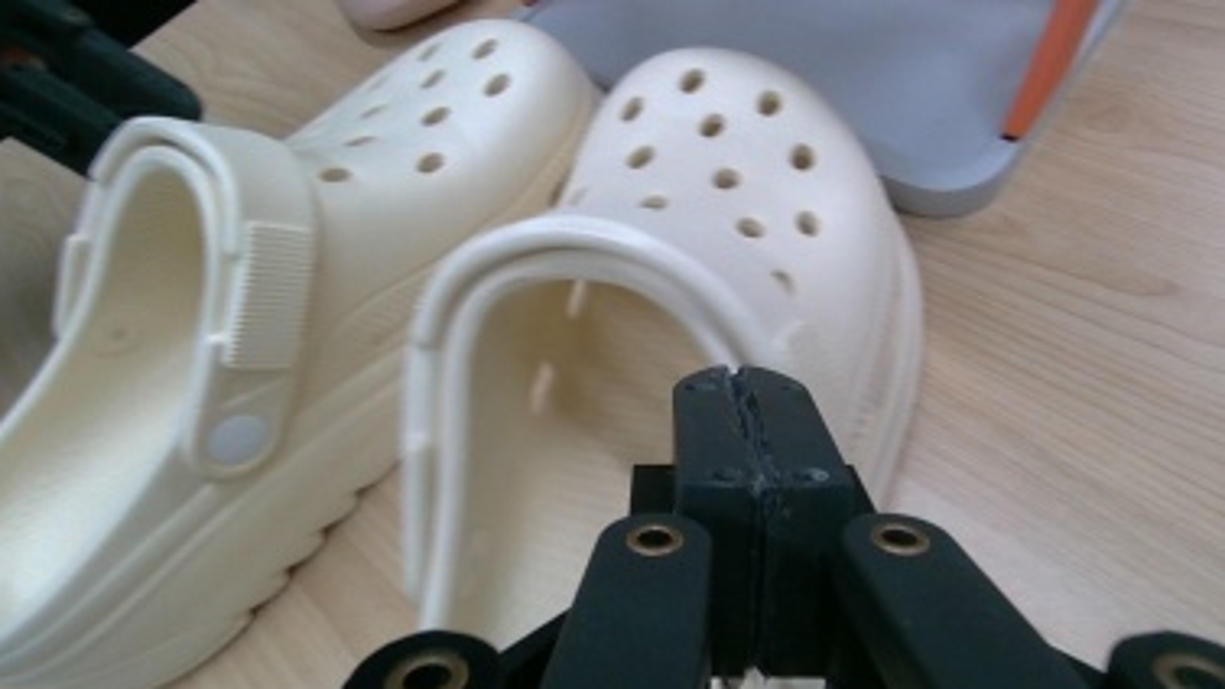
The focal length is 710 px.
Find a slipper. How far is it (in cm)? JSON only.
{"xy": [193, 440], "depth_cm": 17.9}
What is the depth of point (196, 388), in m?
0.176
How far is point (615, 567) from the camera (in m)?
0.068
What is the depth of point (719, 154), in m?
0.183
